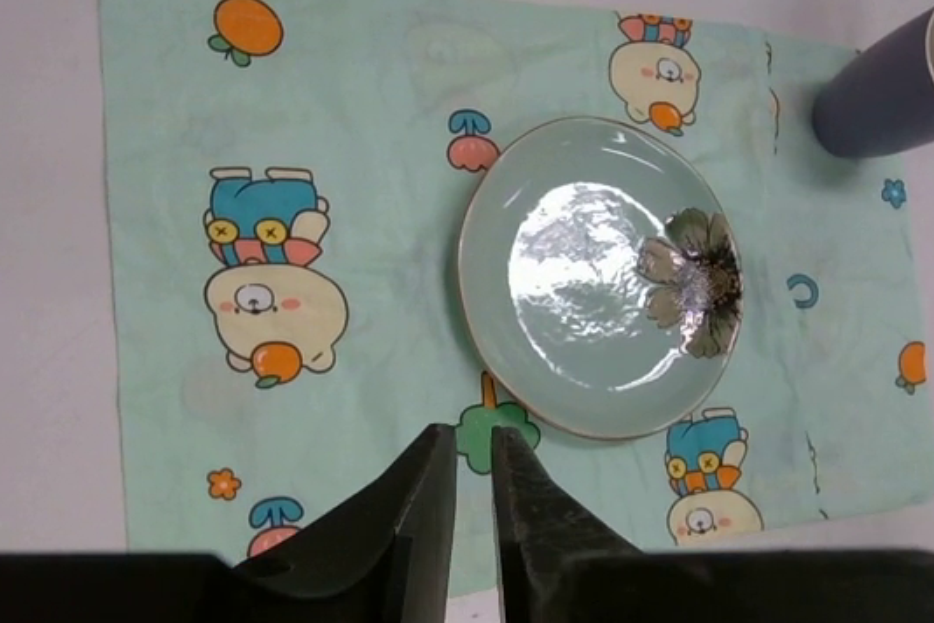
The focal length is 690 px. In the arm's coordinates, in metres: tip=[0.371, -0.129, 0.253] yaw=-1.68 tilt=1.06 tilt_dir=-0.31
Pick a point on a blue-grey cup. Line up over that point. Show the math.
Blue-grey cup: pixel (933, 81)
Spot straight below the gripper: (335, 449)
Offset right in the picture ≈ 0.343 m
Offset up in the picture ≈ 0.225 m
Picture right, in the arm's axes = (cos(yaw), sin(yaw)) = (cos(-1.68), sin(-1.68)) = (-0.109, -0.994)
Picture up, in the arm's axes = (-sin(yaw), cos(yaw)) = (0.994, -0.109)
Move = offset right · picture right + offset up · picture up = 0.343 · (-0.109, -0.994) + 0.225 · (0.994, -0.109) = (0.186, -0.365) m
Target = tip + move = (0.371, -0.129) + (0.186, -0.365) = (0.557, -0.494) m
Distance to move = √(0.186² + (-0.365)²) = 0.410 m
Lined up already (within 0.02 m)? 0.410 ≥ 0.02, so no
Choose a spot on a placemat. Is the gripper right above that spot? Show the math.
Placemat: pixel (306, 125)
Spot straight below the gripper: (335, 449)
Offset right in the picture ≈ -0.022 m
Offset up in the picture ≈ 0.180 m
Picture right, in the arm's axes = (cos(yaw), sin(yaw)) = (cos(-1.68), sin(-1.68)) = (-0.109, -0.994)
Picture up, in the arm's axes = (-sin(yaw), cos(yaw)) = (0.994, -0.109)
Move = offset right · picture right + offset up · picture up = -0.022 · (-0.109, -0.994) + 0.180 · (0.994, -0.109) = (0.181, 0.002) m
Target = tip + move = (0.371, -0.129) + (0.181, 0.002) = (0.552, -0.127) m
Distance to move = √(0.181² + 0.002²) = 0.181 m
Lined up (within 0.02 m)? 0.181 ≥ 0.02, so no
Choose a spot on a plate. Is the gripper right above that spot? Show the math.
Plate: pixel (599, 265)
Spot straight below the gripper: (335, 449)
Offset right in the picture ≈ 0.160 m
Offset up in the picture ≈ 0.116 m
Picture right, in the arm's axes = (cos(yaw), sin(yaw)) = (cos(-1.68), sin(-1.68)) = (-0.109, -0.994)
Picture up, in the arm's axes = (-sin(yaw), cos(yaw)) = (0.994, -0.109)
Move = offset right · picture right + offset up · picture up = 0.160 · (-0.109, -0.994) + 0.116 · (0.994, -0.109) = (0.098, -0.172) m
Target = tip + move = (0.371, -0.129) + (0.098, -0.172) = (0.469, -0.301) m
Distance to move = √(0.098² + (-0.172)²) = 0.198 m
Lined up (within 0.02 m)? 0.198 ≥ 0.02, so no
